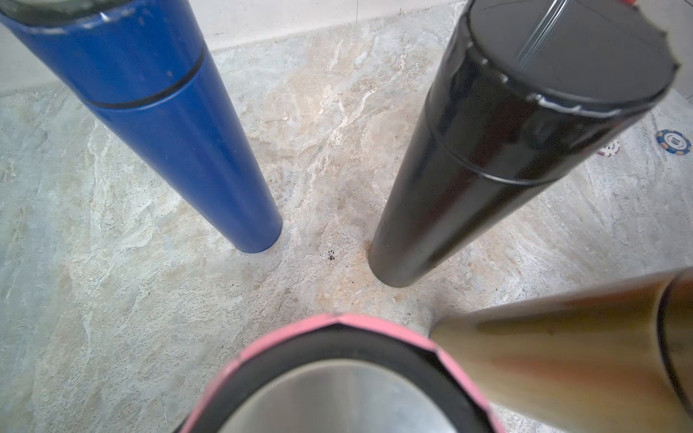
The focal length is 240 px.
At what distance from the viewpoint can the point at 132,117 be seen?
0.108m

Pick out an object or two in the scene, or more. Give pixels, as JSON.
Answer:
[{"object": "steel lid", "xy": [337, 390]}]

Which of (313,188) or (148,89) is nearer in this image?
(148,89)

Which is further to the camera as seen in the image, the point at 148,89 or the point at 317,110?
the point at 317,110

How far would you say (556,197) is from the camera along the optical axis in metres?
0.304

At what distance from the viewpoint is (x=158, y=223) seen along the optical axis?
11.45 inches

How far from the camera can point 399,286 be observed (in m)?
0.258

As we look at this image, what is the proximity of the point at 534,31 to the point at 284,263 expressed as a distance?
25.0cm

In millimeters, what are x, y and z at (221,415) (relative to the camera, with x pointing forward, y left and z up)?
(64, 30, -47)

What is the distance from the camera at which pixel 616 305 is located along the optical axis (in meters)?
0.096

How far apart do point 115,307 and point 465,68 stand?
35.1cm

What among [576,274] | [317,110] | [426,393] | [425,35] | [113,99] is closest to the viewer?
[426,393]

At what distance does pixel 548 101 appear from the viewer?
0.215 feet

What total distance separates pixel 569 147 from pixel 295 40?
1.522 feet

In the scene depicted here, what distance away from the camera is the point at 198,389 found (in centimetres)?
22.9

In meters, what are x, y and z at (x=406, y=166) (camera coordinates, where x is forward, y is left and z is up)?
(0.132, -0.038, 0.030)

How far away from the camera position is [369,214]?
0.294 m

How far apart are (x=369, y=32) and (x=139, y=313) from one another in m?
0.514
